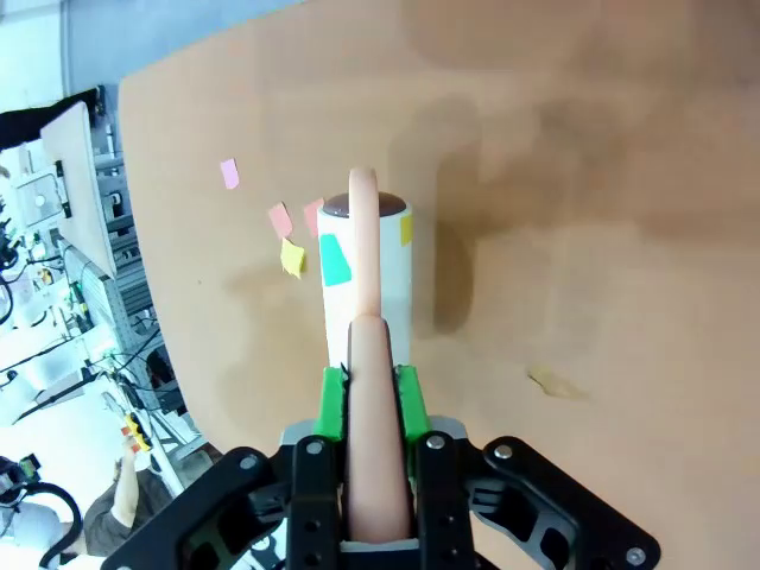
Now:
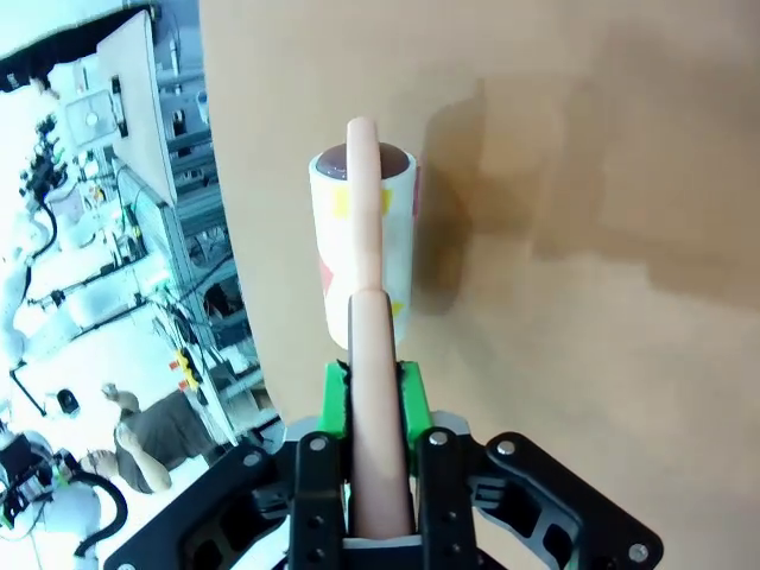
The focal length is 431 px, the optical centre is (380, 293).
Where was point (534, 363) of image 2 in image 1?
[300, 312]
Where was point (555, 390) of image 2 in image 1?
[313, 326]
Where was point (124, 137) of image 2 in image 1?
[68, 217]
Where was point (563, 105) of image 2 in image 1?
[274, 159]
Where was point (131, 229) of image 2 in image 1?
[78, 306]
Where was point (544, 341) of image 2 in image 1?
[299, 295]
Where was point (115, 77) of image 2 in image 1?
[59, 161]
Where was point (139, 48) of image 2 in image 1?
[78, 133]
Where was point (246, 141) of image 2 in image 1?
[151, 208]
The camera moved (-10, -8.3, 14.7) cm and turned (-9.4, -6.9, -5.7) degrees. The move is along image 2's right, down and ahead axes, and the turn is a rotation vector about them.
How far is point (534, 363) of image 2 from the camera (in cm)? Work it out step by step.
In image 1: (300, 312)
Lens distortion: too large to triangulate
Depth by eye: about 20.7 cm
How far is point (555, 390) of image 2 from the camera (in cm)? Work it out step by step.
In image 1: (313, 326)
Lens distortion: too large to triangulate
Depth by eye: about 20.2 cm
